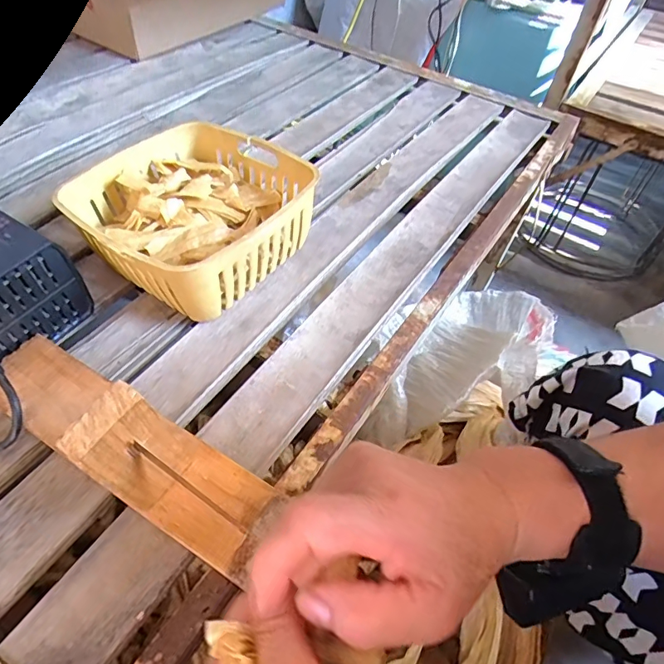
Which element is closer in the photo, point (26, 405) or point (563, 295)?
point (26, 405)

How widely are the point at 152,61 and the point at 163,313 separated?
0.52 m

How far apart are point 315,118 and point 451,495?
57.3 cm

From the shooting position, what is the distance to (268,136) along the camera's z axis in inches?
23.83

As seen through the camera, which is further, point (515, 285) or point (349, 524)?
point (515, 285)

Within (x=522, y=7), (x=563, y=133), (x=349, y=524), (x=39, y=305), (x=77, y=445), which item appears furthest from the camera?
(x=522, y=7)

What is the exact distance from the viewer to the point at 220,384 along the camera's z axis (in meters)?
0.38

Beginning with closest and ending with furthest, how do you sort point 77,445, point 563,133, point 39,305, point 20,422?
point 77,445 < point 20,422 < point 39,305 < point 563,133

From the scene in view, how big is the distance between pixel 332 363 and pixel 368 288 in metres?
0.10

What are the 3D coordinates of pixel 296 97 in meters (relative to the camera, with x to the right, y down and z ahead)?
(-0.051, -0.339, 0.673)

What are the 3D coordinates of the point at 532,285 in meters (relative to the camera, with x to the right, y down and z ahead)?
(0.458, -0.105, 1.063)

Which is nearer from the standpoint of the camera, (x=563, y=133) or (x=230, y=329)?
(x=230, y=329)

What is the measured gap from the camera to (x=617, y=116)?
828mm

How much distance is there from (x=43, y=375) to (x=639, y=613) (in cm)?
46.0

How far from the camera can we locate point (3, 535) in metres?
0.31

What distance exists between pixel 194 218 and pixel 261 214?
0.210ft

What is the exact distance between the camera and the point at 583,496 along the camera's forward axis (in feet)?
0.76

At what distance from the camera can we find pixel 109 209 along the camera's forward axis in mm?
450

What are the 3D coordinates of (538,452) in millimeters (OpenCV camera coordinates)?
(113, 66, 254)

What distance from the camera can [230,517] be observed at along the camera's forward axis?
300 mm

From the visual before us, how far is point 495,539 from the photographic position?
21.1cm

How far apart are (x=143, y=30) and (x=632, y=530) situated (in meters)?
0.83

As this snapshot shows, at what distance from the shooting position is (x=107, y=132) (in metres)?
0.59
